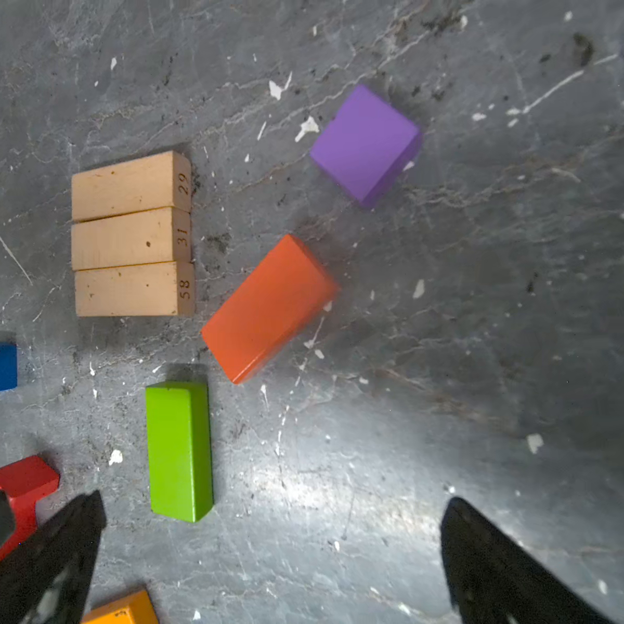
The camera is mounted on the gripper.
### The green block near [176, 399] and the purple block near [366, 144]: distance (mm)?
132 mm

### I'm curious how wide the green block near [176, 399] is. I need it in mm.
32 mm

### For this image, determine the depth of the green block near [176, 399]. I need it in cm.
16.9 cm

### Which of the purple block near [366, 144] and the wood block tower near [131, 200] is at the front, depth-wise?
The purple block

